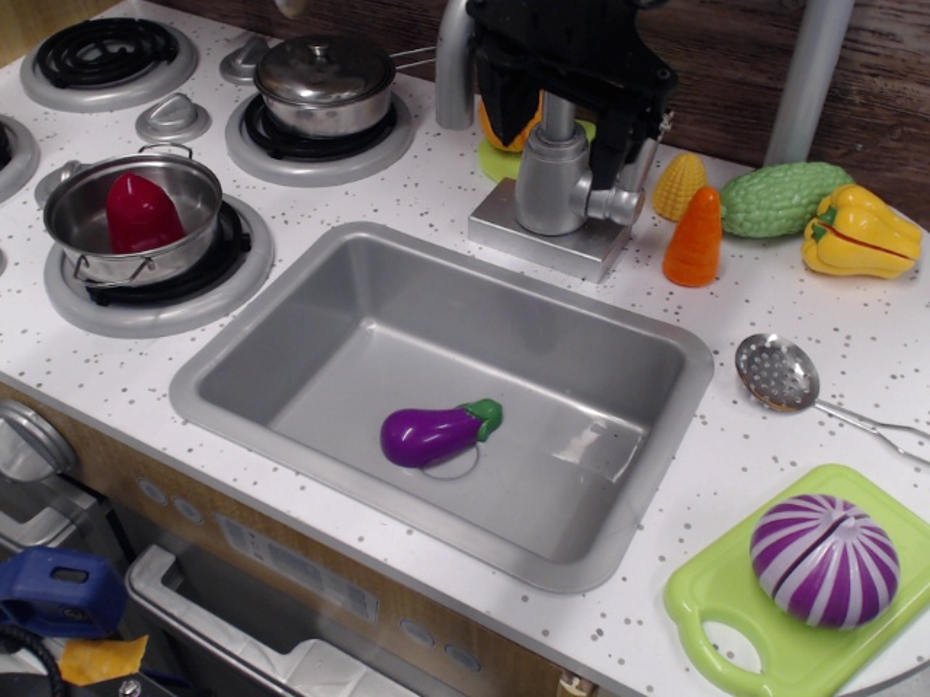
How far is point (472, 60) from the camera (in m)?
0.390
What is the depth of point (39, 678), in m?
0.269
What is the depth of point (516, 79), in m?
0.396
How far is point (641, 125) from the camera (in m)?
0.370
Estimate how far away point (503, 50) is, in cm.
39.3
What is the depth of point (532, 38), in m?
0.361
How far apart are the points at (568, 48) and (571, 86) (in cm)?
2.6
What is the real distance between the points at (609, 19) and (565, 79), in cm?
3.0
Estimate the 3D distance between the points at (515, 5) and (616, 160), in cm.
8.0
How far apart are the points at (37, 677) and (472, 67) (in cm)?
29.0
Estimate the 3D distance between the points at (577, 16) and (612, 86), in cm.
4.4
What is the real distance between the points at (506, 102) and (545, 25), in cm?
6.4
